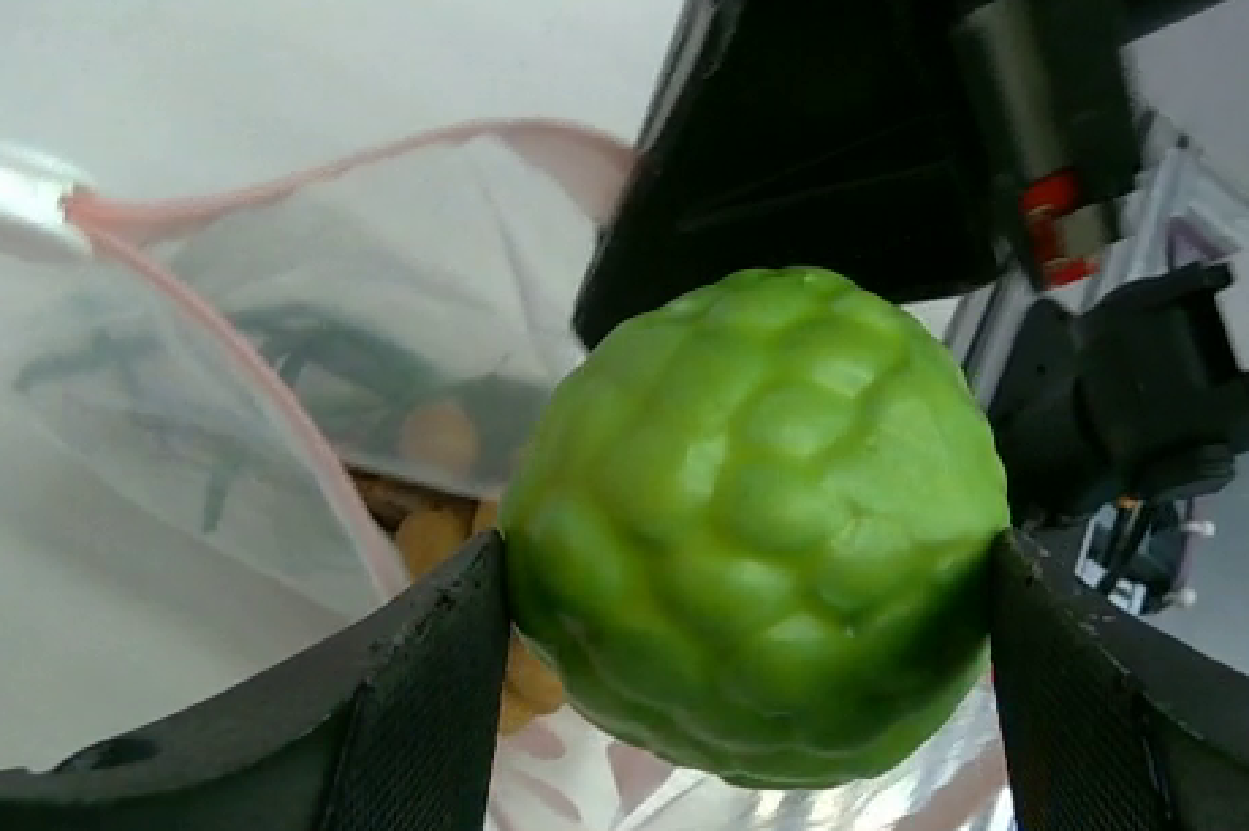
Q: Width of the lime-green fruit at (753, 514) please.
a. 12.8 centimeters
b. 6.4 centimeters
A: b.
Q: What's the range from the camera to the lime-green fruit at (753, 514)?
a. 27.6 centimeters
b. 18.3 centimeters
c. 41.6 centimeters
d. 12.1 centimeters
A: d.
